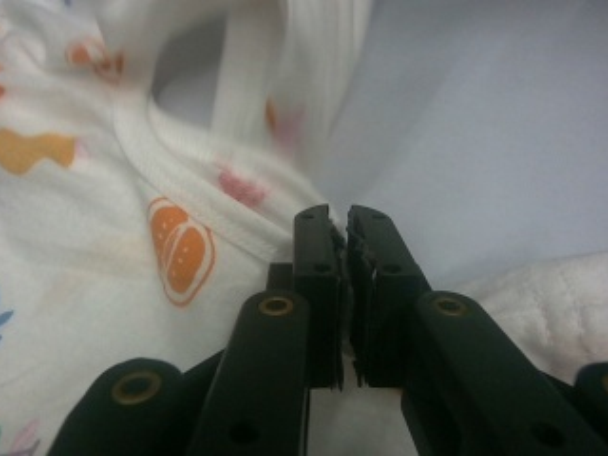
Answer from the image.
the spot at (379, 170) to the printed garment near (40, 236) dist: 4.4 inches
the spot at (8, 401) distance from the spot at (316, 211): 3.8 inches
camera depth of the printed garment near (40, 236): 5.2 inches
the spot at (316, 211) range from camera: 3.9 inches
